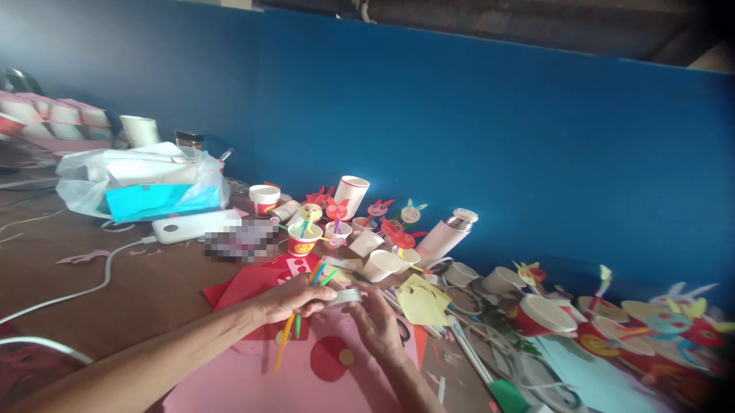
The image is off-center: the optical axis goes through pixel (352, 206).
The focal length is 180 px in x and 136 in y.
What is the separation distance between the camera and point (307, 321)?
0.297 m

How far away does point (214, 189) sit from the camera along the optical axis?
453 millimetres

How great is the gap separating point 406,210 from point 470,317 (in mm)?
337

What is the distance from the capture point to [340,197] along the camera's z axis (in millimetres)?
455

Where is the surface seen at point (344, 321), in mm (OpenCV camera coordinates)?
(-14, 262, 308)

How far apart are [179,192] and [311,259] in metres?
0.356

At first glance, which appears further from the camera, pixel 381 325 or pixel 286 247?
pixel 286 247

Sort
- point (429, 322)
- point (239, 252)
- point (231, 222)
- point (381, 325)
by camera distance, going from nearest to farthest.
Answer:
1. point (381, 325)
2. point (429, 322)
3. point (239, 252)
4. point (231, 222)

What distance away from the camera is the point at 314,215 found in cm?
40.8

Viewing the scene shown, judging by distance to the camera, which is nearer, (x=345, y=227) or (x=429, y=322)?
(x=429, y=322)

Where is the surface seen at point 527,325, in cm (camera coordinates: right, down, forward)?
(35.3, 31.8, 36.0)

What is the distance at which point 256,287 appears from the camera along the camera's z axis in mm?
320

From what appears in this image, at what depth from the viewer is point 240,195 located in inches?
22.75

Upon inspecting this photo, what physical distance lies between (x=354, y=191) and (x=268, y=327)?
1.201ft

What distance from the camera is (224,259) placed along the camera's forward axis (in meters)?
0.388

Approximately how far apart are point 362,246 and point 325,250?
10.2cm

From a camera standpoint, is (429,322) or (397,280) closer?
(429,322)

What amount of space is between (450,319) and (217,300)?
0.430 metres

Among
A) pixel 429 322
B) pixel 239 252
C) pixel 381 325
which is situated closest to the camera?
pixel 381 325

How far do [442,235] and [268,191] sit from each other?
0.457 metres

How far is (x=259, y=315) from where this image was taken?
0.222 meters

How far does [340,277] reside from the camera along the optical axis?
0.399 meters

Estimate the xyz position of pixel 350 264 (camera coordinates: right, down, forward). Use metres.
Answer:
(-0.004, 0.178, 0.415)
